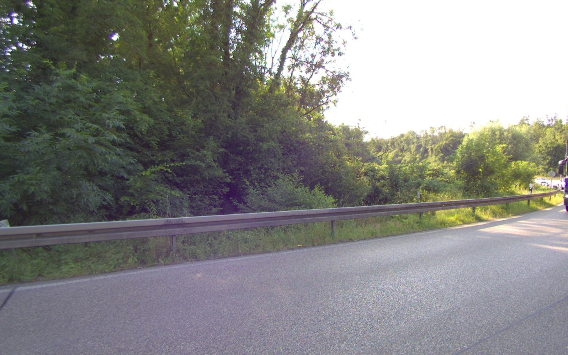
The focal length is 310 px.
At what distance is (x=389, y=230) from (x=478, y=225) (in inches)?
139

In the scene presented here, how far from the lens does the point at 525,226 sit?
9.82m

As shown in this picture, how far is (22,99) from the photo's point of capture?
7.11 m

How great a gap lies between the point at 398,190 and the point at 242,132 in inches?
453

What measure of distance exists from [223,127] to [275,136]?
4623 millimetres

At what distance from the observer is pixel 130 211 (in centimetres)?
843

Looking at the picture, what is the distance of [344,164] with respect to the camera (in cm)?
2018

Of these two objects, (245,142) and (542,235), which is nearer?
(542,235)

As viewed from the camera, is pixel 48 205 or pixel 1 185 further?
pixel 48 205

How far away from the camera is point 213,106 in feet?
46.2

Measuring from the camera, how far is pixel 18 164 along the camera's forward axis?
5820mm

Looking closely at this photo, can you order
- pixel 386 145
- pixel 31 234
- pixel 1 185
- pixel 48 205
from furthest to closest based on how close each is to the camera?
pixel 386 145, pixel 48 205, pixel 1 185, pixel 31 234

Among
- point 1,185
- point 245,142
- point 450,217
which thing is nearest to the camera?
point 1,185

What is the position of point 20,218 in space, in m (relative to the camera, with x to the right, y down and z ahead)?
(-4.54, 0.67, 5.37)

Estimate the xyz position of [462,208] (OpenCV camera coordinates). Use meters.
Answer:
(7.31, 1.23, 12.58)

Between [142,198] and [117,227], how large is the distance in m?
3.16

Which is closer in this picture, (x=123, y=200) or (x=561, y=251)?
(x=561, y=251)

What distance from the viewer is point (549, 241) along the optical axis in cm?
748

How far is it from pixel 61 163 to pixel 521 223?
13324 mm

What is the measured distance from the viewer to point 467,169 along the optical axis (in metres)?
18.7

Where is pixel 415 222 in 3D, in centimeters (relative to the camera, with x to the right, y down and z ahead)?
(426, 139, 995)

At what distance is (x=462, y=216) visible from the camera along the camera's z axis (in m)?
11.5

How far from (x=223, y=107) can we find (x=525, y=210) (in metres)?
15.5
